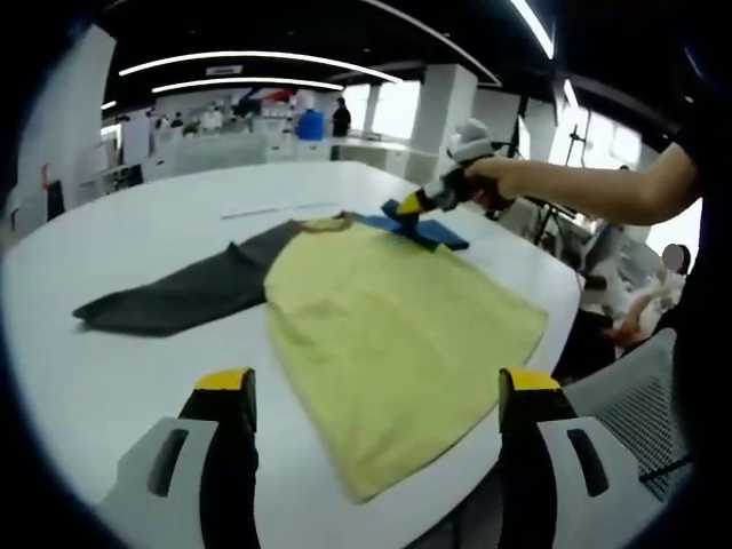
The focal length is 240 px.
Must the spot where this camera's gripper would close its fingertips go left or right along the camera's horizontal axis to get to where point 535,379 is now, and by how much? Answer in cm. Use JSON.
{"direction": "right", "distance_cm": 7.6}

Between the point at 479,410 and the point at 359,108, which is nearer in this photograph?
the point at 479,410

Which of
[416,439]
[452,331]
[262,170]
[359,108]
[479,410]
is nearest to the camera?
[416,439]

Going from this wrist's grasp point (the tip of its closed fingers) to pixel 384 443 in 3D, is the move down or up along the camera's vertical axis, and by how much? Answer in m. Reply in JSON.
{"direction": "down", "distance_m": 0.083}

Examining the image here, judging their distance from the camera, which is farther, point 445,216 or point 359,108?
point 359,108

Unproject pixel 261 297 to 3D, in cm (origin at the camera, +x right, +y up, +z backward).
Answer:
(-13.5, -3.4, -26.2)

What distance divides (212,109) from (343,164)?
560.9cm

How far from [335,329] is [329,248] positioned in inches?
6.76

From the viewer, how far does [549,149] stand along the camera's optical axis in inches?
126.54

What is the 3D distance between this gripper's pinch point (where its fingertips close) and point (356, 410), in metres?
0.082

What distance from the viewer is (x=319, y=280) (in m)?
0.308

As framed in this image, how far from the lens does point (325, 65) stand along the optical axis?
169.51 inches

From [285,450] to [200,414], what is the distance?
0.363ft

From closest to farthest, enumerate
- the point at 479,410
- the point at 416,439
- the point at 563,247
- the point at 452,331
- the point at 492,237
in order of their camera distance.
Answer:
the point at 416,439 → the point at 479,410 → the point at 452,331 → the point at 492,237 → the point at 563,247

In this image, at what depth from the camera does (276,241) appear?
37.5 centimetres

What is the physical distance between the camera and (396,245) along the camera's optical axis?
0.430 meters

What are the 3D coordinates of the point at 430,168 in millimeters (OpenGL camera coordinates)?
(954, 1759, -3957)

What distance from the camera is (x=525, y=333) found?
282 mm

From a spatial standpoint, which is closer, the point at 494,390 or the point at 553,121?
the point at 494,390

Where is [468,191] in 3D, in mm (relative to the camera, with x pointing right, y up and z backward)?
(139, 117, -338)

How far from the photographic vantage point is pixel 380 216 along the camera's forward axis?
54.0cm

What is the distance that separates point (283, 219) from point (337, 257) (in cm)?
18.6

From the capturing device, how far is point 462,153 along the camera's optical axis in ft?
1.027

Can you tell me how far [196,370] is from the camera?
0.532 ft

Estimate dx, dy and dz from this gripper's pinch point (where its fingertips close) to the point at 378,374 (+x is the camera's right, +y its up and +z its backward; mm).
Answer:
(4, -46, -82)

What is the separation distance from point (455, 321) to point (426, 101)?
4788 mm

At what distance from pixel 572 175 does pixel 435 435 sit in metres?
0.326
